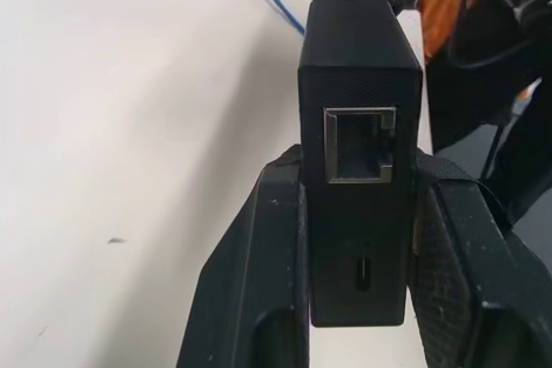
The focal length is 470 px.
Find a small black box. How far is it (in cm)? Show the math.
Location: (359, 181)
Edge pixels: (303, 162), (411, 162)
Size in pixels = 411 - 303 = 108 px
Actual size ≈ 1.8 cm
Depth = focal length * actual size / size in pixels = 470 * 1.8 / 108 = 7.8 cm
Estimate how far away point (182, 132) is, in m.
0.297
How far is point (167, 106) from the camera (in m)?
0.309
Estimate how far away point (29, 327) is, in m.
0.178
